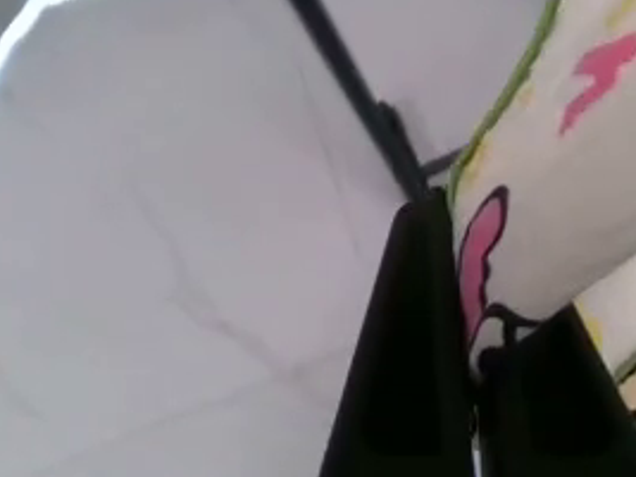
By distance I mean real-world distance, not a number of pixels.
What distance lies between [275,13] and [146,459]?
0.726 meters

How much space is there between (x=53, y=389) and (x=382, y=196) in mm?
545

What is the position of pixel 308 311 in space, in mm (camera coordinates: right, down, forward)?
(-10, 100, 1070)

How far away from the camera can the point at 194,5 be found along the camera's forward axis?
1354mm

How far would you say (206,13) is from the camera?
1341 millimetres

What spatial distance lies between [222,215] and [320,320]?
0.233m

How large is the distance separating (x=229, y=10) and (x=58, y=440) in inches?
28.75

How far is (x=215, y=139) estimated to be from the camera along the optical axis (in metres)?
1.230

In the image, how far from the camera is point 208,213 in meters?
1.180

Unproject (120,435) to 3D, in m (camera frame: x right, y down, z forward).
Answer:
(-0.266, 0.269, 1.086)

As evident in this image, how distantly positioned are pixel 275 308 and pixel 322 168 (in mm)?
221

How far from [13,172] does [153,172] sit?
25.9 centimetres

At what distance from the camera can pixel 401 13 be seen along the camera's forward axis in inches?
48.14

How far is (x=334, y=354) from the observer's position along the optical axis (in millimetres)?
1035

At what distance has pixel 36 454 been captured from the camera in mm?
1113

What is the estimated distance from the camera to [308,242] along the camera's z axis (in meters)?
1.110

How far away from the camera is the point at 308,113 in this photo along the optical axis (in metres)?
1.196

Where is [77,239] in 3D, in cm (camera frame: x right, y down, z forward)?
(-36.6, 0.2, 123.2)
